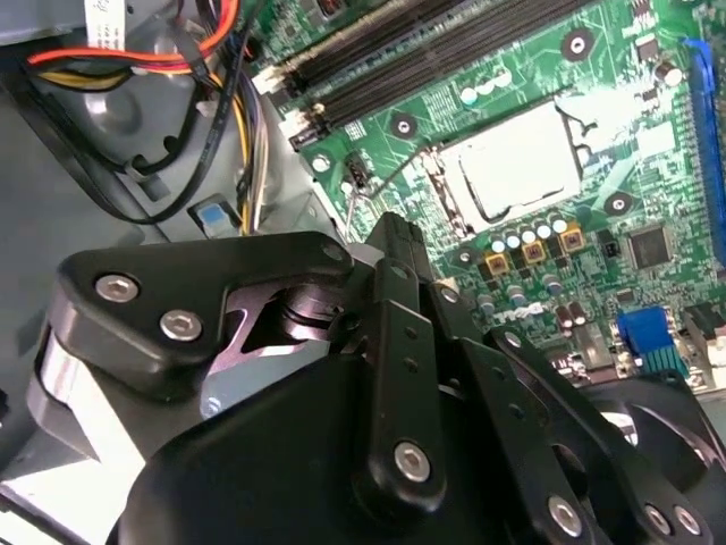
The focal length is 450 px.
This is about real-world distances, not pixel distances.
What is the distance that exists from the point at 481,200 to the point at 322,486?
0.174m

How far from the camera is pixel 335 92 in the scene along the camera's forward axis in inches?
7.60

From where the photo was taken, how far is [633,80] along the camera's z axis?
0.582 ft

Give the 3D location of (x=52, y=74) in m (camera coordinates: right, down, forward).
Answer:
(-0.145, -0.092, 0.208)

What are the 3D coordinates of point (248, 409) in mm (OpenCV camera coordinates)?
(-17, 21, 69)

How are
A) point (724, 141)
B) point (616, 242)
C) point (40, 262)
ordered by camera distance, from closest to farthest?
1. point (724, 141)
2. point (40, 262)
3. point (616, 242)

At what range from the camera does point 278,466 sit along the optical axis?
62mm

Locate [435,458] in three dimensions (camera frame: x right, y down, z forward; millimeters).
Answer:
(11, 28, 66)

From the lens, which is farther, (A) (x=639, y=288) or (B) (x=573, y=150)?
(A) (x=639, y=288)

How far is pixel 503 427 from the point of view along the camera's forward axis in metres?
0.078

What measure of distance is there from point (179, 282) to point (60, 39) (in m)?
0.160

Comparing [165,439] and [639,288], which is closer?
[165,439]

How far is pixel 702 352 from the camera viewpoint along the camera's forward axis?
224 mm

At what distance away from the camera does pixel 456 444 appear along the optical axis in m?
0.080

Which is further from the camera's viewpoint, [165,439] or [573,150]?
[573,150]

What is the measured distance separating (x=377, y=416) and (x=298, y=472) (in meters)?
0.014

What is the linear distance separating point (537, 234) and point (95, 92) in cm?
22.2

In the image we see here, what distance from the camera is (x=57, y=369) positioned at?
7.6 centimetres

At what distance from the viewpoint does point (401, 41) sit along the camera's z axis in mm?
179

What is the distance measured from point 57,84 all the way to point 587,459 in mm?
260

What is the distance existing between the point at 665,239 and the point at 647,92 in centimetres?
7.2

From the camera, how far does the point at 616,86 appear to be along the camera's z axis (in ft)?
0.590

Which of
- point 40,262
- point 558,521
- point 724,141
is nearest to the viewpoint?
point 558,521
